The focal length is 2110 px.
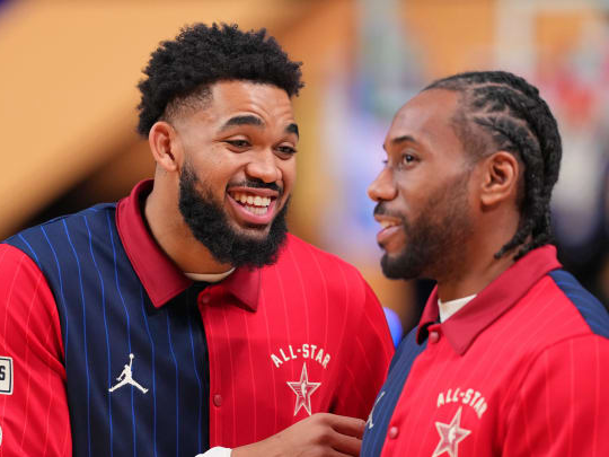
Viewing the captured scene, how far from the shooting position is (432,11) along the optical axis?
14057 mm

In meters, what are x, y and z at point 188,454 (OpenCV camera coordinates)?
(-0.30, 0.59, 5.50)

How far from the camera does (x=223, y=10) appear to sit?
45.8 ft

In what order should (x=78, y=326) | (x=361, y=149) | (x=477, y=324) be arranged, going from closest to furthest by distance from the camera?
(x=477, y=324), (x=78, y=326), (x=361, y=149)

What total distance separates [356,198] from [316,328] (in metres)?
7.82

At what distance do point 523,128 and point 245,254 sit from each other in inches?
50.7

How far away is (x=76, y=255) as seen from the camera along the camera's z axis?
5658 mm

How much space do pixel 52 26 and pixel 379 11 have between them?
223 cm

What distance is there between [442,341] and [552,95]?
9651 mm

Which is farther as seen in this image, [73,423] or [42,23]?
[42,23]

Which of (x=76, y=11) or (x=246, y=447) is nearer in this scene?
(x=246, y=447)

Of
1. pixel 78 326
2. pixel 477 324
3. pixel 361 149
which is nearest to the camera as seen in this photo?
pixel 477 324

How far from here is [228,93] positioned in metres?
5.72

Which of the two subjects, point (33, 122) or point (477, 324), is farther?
point (33, 122)

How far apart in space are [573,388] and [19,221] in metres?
10.7

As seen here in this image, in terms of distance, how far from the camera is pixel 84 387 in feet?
17.6

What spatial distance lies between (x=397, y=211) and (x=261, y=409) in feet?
3.47

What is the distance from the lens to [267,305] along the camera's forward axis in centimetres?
601

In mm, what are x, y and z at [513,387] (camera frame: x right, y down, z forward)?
(408, 311, 4121)

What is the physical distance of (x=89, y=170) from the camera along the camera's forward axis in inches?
557

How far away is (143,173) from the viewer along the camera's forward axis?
14030 mm

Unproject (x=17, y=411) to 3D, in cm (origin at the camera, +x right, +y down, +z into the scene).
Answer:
(-72, 46, 524)

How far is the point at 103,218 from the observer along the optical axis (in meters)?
6.01
